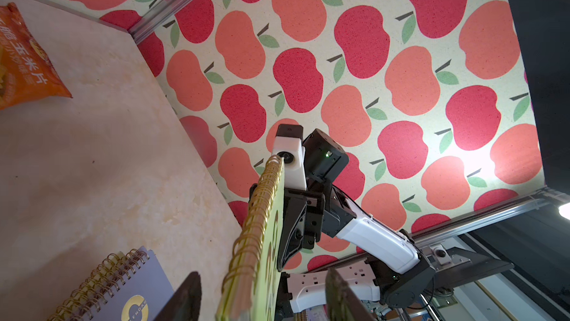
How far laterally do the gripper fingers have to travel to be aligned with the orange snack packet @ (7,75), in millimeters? Looks like 315 millimeters to the left.
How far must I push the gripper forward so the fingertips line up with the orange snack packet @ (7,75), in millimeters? 220 millimeters forward.
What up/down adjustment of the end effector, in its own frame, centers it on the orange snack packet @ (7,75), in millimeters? The gripper should go 54 millimeters up.
